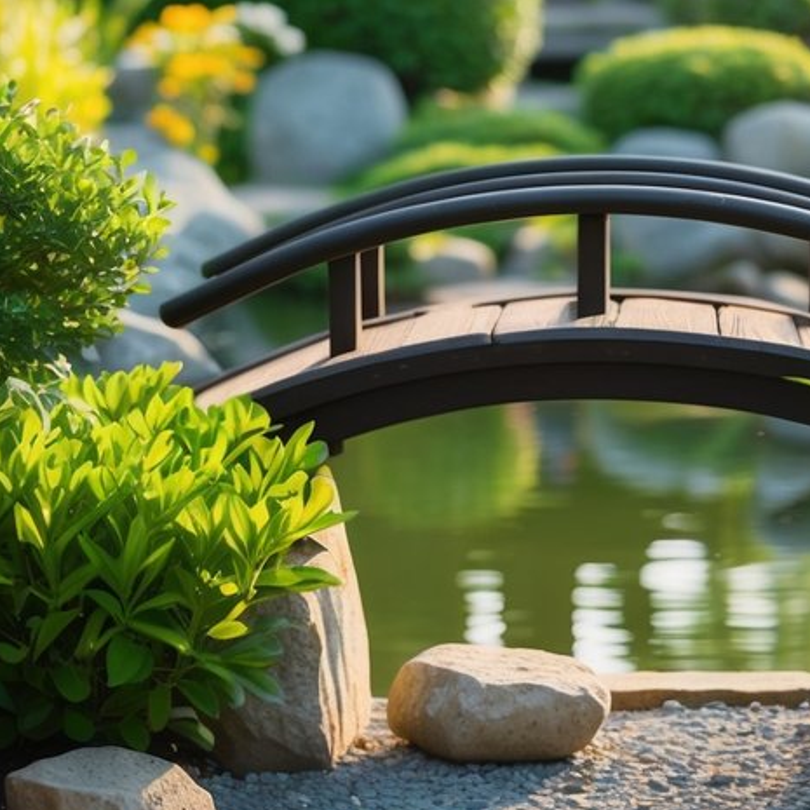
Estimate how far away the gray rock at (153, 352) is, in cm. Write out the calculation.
Opposite edges: (84, 352), (221, 373)
True size ≈ 38.2 cm
Size in pixels = √((221 − 84)² + (373 − 352)²) = 139 px
Focal length ≈ 2300 px
Distance = focal length × true size / size in pixels = 2300 × 38.2 / 139 = 632.1 cm
